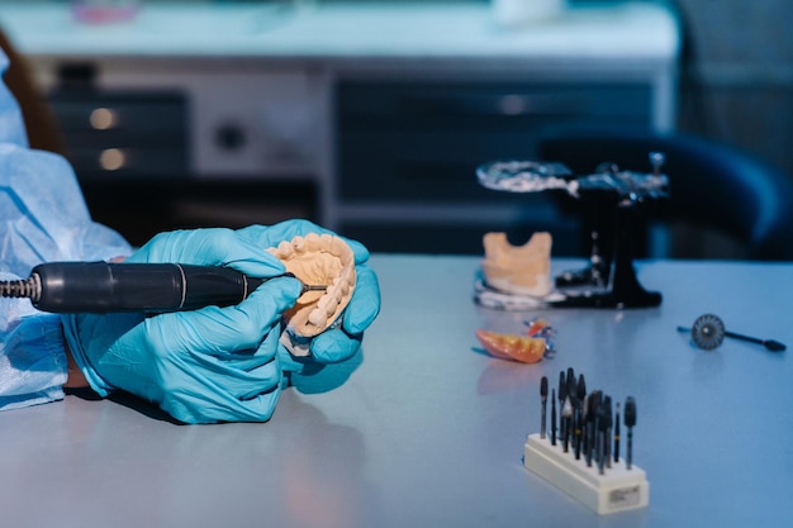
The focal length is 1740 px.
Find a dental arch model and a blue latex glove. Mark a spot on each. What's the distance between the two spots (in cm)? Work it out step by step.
Dental arch model: at (318, 271), depth ~ 101.0 cm
Blue latex glove: at (195, 341), depth ~ 93.4 cm
Difference across the image ~ 7.3 cm
Depth difference = 101.0 - 93.4 = 7.6 cm
Total distance = sqrt(difference across the image**2 + depth difference**2) = sqrt(7.3**2 + 7.6**2) = 10.5 cm
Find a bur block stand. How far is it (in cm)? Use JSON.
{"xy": [587, 477], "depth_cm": 85.7}
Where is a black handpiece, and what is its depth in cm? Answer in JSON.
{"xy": [134, 288], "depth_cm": 92.0}
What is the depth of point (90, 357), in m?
0.978
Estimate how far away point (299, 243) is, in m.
1.011
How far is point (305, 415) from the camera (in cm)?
96.9
